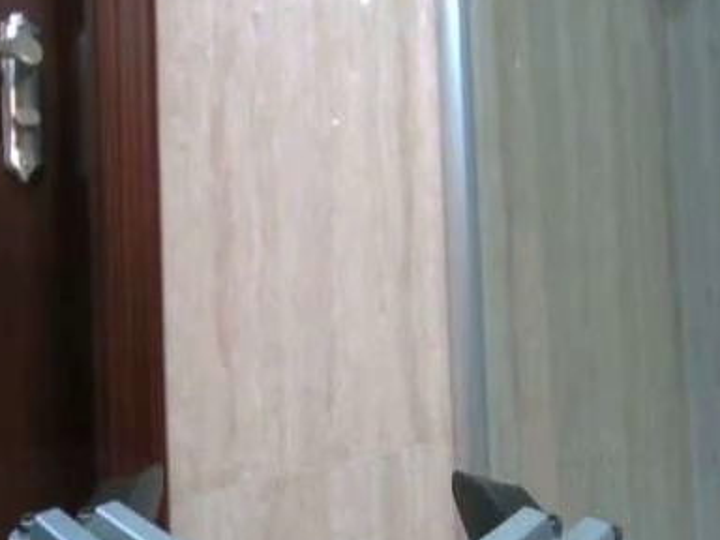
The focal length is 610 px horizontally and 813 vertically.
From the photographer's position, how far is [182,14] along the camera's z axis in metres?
0.713

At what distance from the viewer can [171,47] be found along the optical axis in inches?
27.58

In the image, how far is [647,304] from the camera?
1.423m

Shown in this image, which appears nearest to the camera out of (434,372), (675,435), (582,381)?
(434,372)

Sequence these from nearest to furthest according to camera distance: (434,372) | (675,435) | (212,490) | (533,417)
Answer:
(212,490), (434,372), (533,417), (675,435)

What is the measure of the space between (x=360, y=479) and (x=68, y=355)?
412mm

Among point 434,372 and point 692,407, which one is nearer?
point 434,372

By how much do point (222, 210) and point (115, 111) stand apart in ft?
0.510

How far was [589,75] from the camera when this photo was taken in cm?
131.5

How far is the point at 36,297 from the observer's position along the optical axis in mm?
673

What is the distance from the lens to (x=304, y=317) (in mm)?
802

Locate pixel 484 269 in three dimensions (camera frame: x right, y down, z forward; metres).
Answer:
(0.198, -0.001, 1.037)

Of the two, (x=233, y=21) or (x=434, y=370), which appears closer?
(x=233, y=21)

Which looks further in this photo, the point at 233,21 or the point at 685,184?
the point at 685,184

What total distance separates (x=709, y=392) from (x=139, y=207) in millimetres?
1365

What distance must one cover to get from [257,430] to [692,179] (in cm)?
124.2

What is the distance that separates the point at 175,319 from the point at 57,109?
241mm

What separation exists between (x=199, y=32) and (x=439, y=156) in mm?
421

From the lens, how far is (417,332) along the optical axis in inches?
36.81

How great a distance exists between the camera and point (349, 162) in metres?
0.865

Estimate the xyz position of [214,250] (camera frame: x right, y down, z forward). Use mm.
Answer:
(-179, -18, 722)

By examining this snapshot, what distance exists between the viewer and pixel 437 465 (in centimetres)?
95.0

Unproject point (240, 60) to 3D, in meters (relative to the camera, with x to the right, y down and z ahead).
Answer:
(-0.154, -0.199, 0.761)
